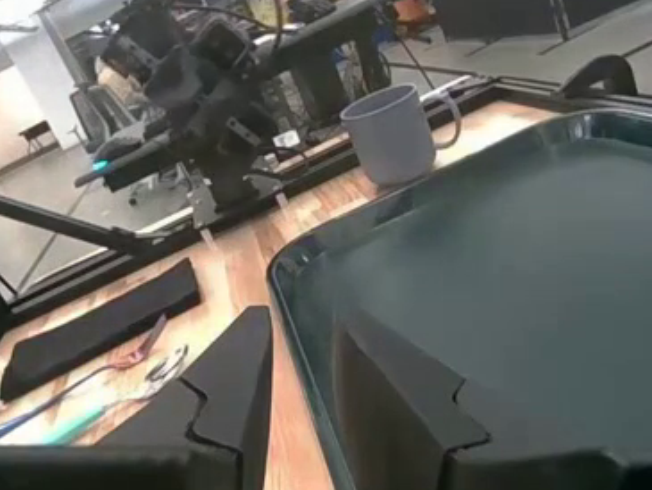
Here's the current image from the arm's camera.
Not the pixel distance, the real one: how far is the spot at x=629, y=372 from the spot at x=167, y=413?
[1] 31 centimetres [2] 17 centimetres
[1] 31 centimetres

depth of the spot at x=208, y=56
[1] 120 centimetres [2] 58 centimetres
[2] 58 centimetres

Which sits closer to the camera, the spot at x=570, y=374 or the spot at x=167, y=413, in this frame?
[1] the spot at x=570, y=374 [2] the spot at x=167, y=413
[2] the spot at x=167, y=413

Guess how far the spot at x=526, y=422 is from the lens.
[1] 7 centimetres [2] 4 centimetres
[1] 7 centimetres

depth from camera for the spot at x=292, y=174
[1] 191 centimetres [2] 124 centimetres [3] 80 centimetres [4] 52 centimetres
[3] 80 centimetres

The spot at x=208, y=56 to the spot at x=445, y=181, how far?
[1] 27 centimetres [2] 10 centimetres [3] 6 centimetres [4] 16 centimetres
[1] 27 centimetres

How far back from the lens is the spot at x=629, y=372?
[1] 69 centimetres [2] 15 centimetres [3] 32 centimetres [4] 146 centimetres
[3] 32 centimetres

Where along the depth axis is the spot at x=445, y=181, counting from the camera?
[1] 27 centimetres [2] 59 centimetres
[2] 59 centimetres

